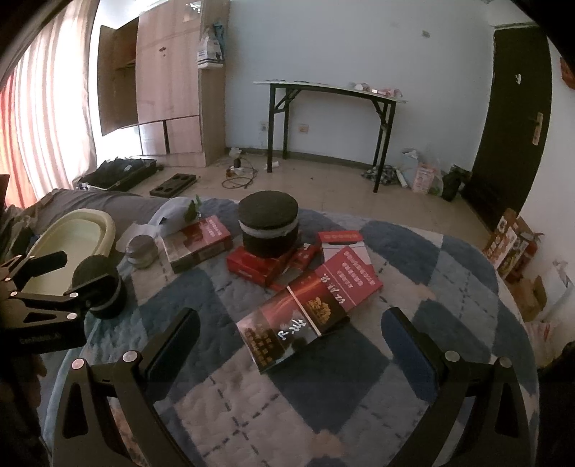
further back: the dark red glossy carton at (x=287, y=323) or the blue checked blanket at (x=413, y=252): The blue checked blanket.
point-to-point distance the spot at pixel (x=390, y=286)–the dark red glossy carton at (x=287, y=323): 0.147m.
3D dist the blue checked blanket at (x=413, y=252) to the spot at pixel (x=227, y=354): 0.281m.
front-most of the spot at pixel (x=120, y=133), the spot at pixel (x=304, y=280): The spot at pixel (x=304, y=280).
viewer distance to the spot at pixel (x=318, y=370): 0.185m.
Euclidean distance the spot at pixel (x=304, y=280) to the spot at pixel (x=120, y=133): 2.502m.
